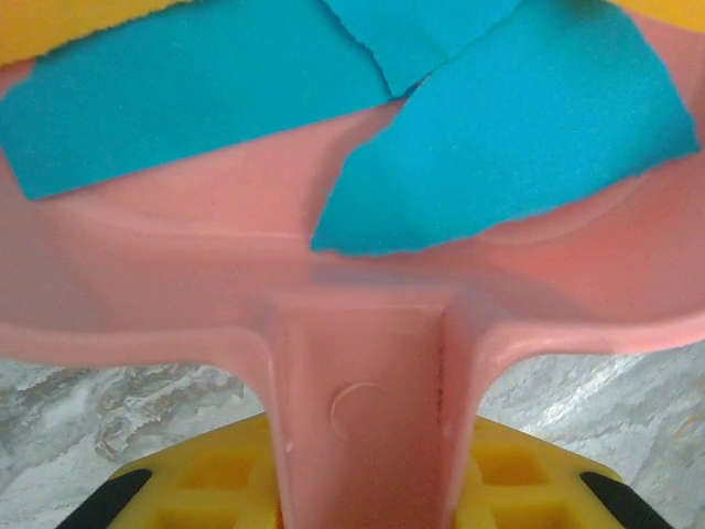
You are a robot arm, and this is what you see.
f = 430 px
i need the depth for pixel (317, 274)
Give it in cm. approx. 6.8 centimeters
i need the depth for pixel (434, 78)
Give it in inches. approx. 2.9 inches
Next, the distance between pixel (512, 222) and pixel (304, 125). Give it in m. approx. 0.042 meters
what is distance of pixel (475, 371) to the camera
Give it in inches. approx. 2.1 inches
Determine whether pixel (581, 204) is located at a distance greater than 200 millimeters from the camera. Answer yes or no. no
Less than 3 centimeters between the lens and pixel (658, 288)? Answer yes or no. no
